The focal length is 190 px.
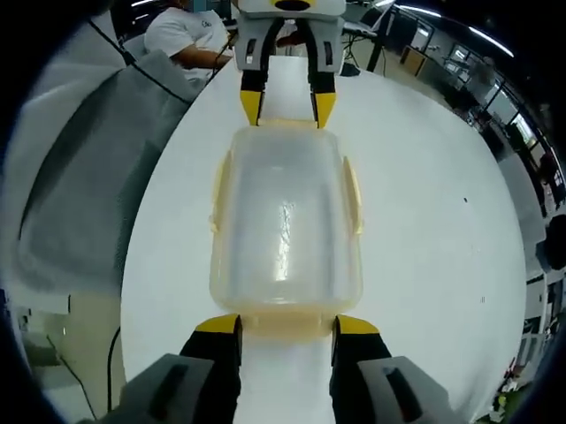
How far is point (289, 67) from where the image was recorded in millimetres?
373

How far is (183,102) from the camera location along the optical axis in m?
0.296

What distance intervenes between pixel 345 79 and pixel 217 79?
0.333 m

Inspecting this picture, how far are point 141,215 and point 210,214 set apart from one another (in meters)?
0.111

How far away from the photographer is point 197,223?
208mm

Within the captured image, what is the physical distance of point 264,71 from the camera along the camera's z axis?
0.433 feet

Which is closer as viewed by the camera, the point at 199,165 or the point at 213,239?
the point at 213,239

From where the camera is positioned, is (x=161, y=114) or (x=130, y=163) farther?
(x=161, y=114)

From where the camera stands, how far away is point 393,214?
0.226 m

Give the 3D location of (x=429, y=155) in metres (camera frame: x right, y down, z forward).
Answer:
(0.304, -0.146, 0.282)

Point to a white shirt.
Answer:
(187,36)

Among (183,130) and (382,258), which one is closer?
(382,258)

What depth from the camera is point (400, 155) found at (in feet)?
0.881

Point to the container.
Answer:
(285, 220)

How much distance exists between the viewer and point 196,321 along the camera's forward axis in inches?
6.62

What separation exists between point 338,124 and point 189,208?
10.69 inches

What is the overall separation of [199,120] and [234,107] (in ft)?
0.230

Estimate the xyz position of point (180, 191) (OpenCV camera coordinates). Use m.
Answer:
(-0.139, -0.046, 0.222)

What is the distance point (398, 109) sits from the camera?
13.15 inches
